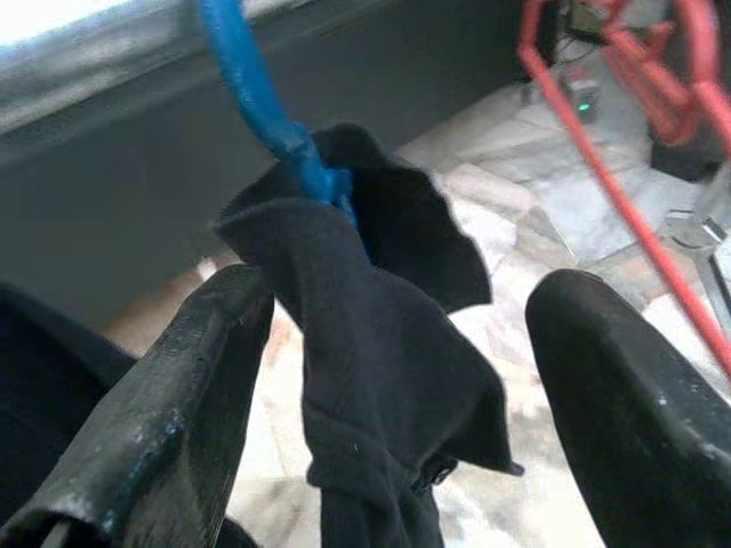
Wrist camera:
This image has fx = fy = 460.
Comparing the point at (361, 349) and the point at (564, 528), the more distant object is the point at (564, 528).
In camera coordinates, the point at (616, 449) has a depth of 0.068 m.
A string stretched from the point at (616, 449) to the point at (532, 241) would measure 1.083 m.
In this image, the depth of the point at (532, 241) is roughly 1.082 m.
In camera coordinates, the point at (537, 298) has a depth of 0.095 m.
